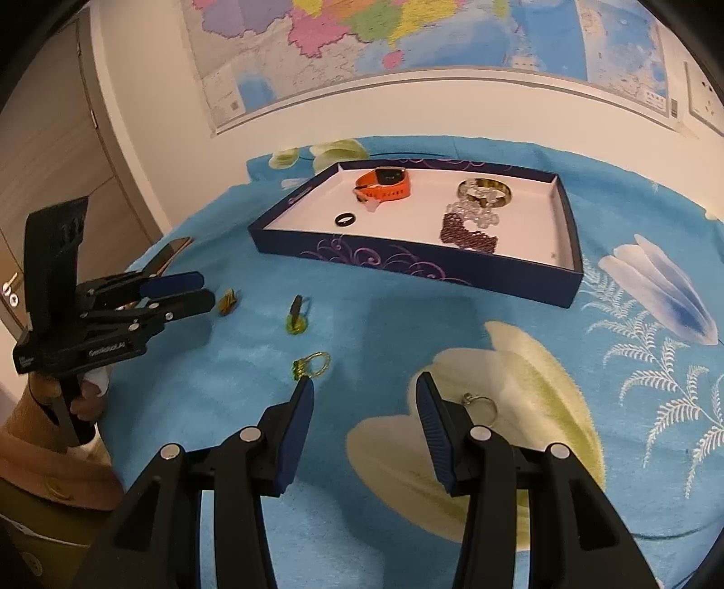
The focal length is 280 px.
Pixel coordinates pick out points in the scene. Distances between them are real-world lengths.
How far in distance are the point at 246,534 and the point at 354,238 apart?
7.57 inches

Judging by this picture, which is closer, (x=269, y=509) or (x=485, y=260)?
(x=269, y=509)

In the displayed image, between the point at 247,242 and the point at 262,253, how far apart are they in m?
0.045

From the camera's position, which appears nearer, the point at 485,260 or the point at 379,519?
the point at 379,519

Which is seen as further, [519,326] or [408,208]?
[408,208]

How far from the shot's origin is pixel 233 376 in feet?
0.565

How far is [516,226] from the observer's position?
0.220 metres

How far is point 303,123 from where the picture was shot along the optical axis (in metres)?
0.428

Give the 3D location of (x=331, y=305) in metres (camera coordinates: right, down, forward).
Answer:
(-0.023, -0.006, 0.200)

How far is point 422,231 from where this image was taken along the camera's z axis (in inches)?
9.47

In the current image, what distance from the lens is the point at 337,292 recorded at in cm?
20.8

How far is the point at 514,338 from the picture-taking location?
5.84 inches

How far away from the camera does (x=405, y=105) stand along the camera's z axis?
1.083 feet

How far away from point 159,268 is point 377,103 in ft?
1.360

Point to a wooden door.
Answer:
(50,149)

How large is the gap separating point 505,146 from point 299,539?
44.7 cm

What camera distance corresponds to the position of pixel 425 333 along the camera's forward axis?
0.166m

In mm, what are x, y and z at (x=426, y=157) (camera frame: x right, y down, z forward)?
(92, -227, 352)
